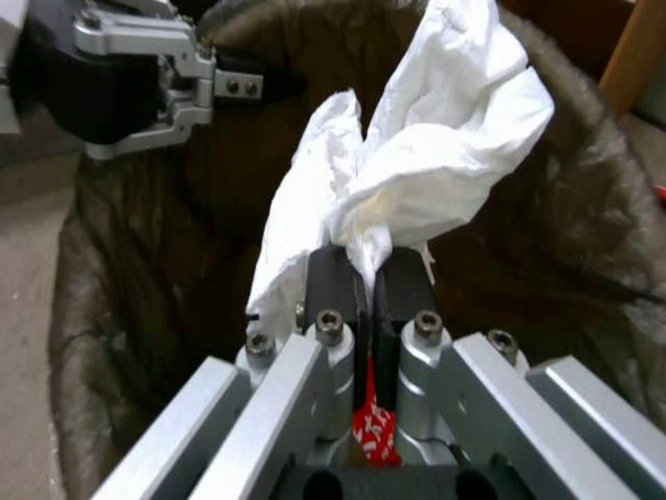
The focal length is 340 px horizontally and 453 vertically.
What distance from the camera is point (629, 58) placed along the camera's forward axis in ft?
2.727

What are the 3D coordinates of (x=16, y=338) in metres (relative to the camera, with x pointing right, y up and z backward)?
(-0.491, -0.104, -0.513)

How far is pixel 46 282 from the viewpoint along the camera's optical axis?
1.883 ft

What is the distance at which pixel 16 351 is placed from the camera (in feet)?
1.643

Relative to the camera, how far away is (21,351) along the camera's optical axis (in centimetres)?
50.1

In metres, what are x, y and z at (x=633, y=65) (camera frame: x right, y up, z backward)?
(0.783, 0.360, -0.868)

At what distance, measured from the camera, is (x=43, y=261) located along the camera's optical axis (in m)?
0.600

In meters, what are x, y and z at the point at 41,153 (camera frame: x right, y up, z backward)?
(-0.650, 0.159, -0.739)

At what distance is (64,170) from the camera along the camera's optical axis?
2.425ft

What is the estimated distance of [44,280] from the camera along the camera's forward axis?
0.575 meters

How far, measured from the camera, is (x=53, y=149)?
74.3cm

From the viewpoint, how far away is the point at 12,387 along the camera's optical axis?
1.541 ft
